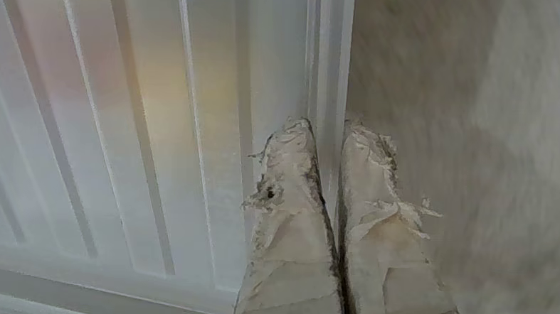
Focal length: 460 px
Please report the distance between the lens and the spot at (465, 18). In cm, please. Return JSON. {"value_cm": 18.8}
Please identify which of the spot at (546, 137) and the spot at (521, 303) is nearest the camera. Return JSON. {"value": "spot at (546, 137)"}
Give me the range from the camera to the spot at (538, 104). In cm, please. Return JSON. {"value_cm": 19.1}
